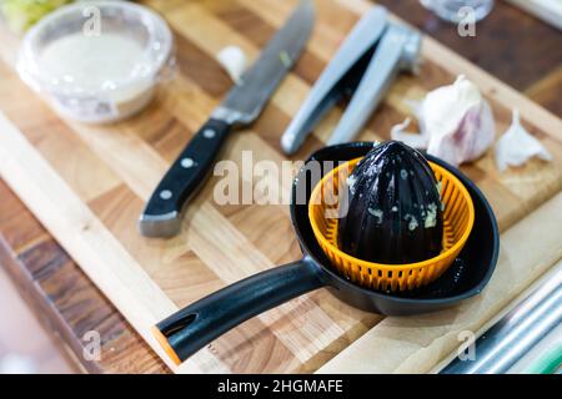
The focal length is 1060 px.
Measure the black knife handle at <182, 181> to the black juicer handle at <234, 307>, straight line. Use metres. About 0.125 m.
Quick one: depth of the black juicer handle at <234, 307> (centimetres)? About 58.9 cm.
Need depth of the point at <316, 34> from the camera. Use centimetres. About 82.1 cm.
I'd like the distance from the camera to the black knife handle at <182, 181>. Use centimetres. About 68.4 cm.
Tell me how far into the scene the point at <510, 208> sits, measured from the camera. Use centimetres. About 68.6 cm.
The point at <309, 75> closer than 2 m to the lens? Yes.
